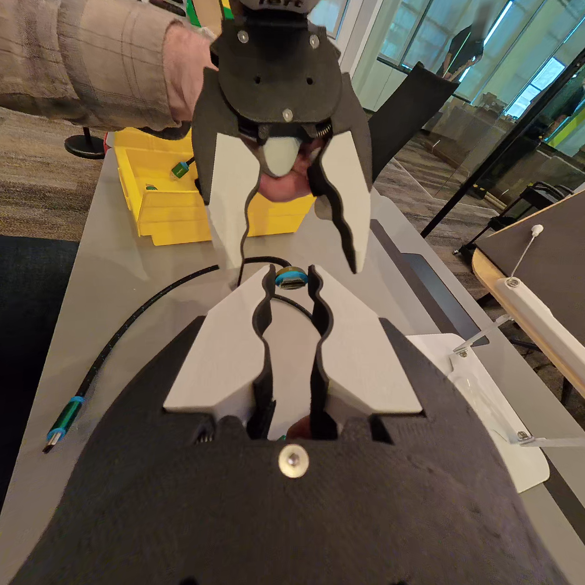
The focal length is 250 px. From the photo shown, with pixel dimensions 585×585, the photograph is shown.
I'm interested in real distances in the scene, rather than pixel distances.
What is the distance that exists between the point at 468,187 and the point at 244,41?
191.5 centimetres

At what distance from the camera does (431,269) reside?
1.995ft

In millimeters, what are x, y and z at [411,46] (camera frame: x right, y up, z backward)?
(2023, 4172, -4162)

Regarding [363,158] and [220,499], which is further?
[363,158]

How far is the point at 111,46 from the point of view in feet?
0.55

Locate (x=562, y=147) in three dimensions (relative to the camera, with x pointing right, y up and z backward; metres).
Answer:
(3.722, 1.996, -3.382)

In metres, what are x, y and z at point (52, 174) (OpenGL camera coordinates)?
(-1.301, 0.641, -1.333)

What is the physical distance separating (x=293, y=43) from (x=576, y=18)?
6.42 meters

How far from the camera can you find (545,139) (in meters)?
3.43

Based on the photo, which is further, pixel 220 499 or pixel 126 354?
pixel 126 354

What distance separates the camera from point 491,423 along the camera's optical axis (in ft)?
1.19

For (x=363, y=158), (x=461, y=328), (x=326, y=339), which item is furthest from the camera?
(x=461, y=328)

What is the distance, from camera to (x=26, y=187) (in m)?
1.22

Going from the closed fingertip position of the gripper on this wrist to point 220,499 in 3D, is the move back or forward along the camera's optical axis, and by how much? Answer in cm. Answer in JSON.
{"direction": "back", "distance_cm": 10.9}

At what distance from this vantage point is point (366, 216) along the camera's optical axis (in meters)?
0.17

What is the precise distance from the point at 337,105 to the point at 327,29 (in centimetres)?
561.8

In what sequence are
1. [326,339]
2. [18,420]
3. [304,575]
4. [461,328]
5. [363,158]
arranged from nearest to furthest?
1. [304,575]
2. [326,339]
3. [363,158]
4. [18,420]
5. [461,328]

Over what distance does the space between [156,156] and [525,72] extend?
6.23 m

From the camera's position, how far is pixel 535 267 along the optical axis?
29.2 centimetres

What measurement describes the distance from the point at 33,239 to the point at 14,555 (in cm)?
36.5

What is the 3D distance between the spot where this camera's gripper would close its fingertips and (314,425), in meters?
0.22

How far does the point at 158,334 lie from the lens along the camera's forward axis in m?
0.30

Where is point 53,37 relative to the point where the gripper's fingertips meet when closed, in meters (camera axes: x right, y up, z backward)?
(-0.161, 0.157, -0.012)

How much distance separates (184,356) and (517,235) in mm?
414

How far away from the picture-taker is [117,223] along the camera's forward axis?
380 millimetres

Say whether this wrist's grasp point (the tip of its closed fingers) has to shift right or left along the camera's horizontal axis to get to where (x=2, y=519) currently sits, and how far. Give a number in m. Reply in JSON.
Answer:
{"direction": "left", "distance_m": 0.211}

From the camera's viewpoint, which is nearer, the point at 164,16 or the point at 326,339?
the point at 326,339
